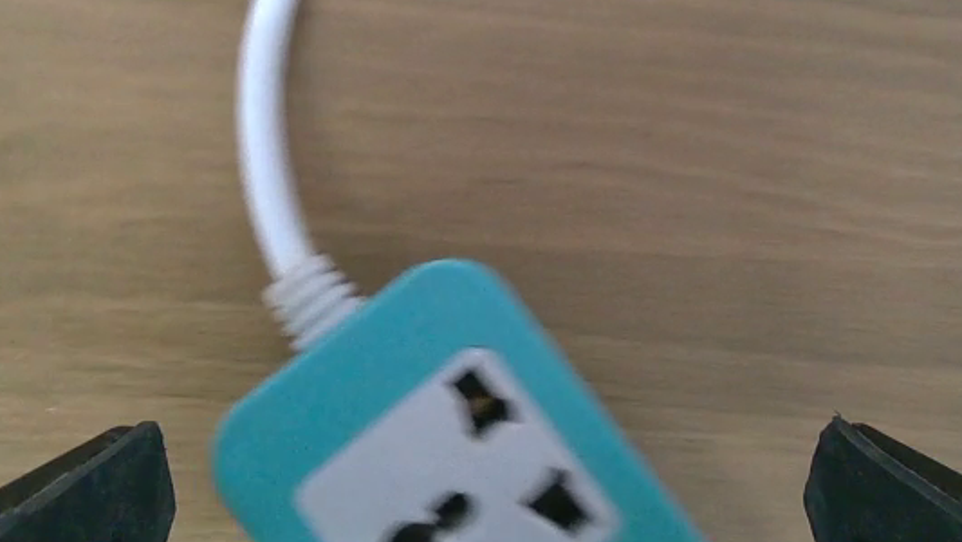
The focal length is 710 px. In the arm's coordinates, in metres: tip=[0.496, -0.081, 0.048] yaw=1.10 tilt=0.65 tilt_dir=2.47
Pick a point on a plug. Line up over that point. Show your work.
Plug: at (426, 472)
Spot straight below the gripper: (488, 461)
Error right in the image ≈ -0.008 m
Error up in the image ≈ -0.001 m
Image right, in the arm's axes = (cos(yaw), sin(yaw)) = (cos(1.10), sin(1.10)) = (0.454, 0.891)
Image up, in the arm's axes = (-sin(yaw), cos(yaw)) = (-0.891, 0.454)
Move = error right × image right + error up × image up = -0.008 × (0.454, 0.891) + (-0.001) × (-0.891, 0.454) = (-0.003, -0.008) m
Goal = tip + move = (0.496, -0.081) + (-0.003, -0.008) = (0.493, -0.089) m
Distance to move = √((-0.003)² + (-0.008)²) = 0.009 m
Already lined up (within 0.02 m)? 0.009 < 0.02, so yes
